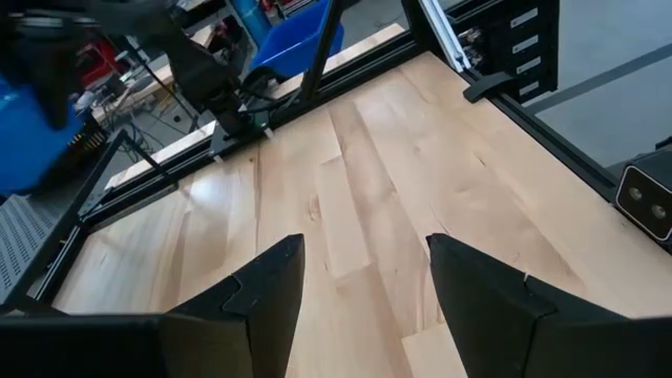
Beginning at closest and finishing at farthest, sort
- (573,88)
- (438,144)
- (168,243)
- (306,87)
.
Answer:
(438,144) < (168,243) < (306,87) < (573,88)

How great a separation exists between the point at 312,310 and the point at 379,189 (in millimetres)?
154

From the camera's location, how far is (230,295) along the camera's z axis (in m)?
0.067

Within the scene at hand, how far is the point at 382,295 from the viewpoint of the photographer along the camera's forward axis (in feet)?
0.992

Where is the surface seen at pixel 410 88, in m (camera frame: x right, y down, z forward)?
(0.108, -0.157, 0.514)

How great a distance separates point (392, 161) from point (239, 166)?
28.5 cm

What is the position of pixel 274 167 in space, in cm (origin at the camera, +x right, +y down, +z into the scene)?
(-10.0, -3.9, 52.8)

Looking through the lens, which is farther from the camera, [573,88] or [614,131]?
[573,88]

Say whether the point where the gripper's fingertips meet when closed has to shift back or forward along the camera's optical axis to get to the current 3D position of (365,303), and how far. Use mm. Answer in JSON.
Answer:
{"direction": "forward", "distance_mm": 194}

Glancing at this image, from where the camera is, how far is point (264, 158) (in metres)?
0.564

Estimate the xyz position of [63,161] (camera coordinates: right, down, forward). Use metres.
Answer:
(-0.372, -0.042, 0.454)

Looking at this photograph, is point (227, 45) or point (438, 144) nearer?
point (438, 144)

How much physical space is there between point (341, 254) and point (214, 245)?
0.201 metres

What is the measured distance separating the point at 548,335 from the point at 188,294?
433 mm

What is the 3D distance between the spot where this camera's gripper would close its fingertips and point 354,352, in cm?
20.3

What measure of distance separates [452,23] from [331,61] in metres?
0.239

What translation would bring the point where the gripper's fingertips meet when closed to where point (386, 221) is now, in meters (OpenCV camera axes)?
(0.040, 0.011, 0.249)

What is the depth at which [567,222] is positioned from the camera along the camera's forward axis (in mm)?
274

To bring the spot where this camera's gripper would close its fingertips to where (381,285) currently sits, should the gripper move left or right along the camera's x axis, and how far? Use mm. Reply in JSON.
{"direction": "right", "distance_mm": 29}

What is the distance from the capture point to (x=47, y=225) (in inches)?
15.31

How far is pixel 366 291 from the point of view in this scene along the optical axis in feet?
1.022

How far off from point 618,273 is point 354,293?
202 millimetres

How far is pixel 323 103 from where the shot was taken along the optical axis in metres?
0.600

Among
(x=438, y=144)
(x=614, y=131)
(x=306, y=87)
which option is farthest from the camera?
(x=614, y=131)

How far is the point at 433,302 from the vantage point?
27.8 centimetres

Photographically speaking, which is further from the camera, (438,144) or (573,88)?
(573,88)

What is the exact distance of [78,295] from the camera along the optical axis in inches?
20.74
